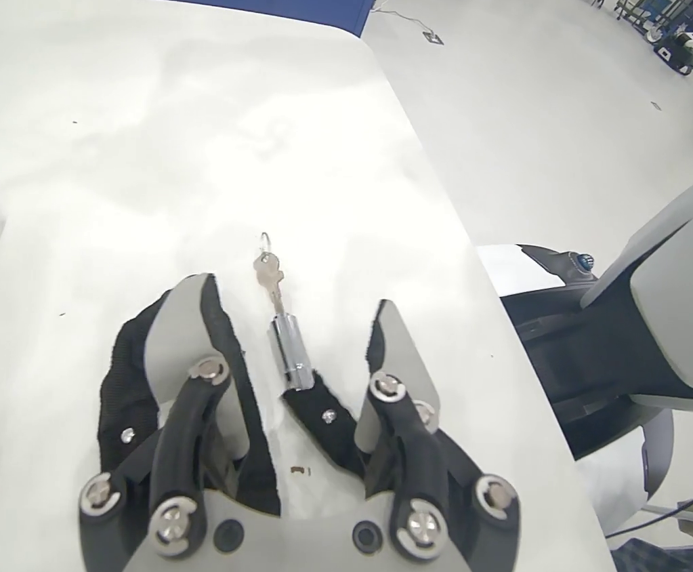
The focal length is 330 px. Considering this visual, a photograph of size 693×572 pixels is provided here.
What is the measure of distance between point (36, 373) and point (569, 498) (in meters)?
0.354

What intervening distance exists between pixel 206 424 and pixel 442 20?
3.268 metres

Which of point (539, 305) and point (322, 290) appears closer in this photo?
point (322, 290)

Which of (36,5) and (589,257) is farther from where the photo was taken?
(589,257)

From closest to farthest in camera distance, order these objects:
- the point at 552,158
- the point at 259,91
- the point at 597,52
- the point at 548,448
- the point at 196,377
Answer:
1. the point at 196,377
2. the point at 548,448
3. the point at 259,91
4. the point at 552,158
5. the point at 597,52

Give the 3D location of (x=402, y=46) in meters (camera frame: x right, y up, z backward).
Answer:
(0.343, 1.480, -2.094)

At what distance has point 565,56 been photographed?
3.125 meters

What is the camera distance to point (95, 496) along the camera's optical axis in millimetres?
58

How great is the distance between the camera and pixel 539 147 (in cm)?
206.8

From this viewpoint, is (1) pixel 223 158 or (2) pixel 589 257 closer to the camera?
(1) pixel 223 158

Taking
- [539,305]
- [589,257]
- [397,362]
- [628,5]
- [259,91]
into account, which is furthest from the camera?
[628,5]

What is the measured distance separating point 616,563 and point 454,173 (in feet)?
4.951

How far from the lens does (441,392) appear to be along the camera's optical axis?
0.769ft

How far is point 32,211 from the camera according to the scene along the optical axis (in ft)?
0.624

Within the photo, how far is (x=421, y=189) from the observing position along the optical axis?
13.66 inches

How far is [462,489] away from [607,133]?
335.0 centimetres

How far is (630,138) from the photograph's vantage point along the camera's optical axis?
2723 mm

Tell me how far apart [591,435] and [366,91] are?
0.681 m

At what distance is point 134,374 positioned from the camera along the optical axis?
0.158 metres

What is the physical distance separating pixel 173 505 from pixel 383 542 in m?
0.040

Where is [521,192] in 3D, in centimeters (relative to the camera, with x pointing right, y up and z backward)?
(88.2, 47.4, -176.9)

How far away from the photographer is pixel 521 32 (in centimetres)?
301.9

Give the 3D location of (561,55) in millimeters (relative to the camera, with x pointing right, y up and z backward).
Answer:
(1933, 2067, -3101)
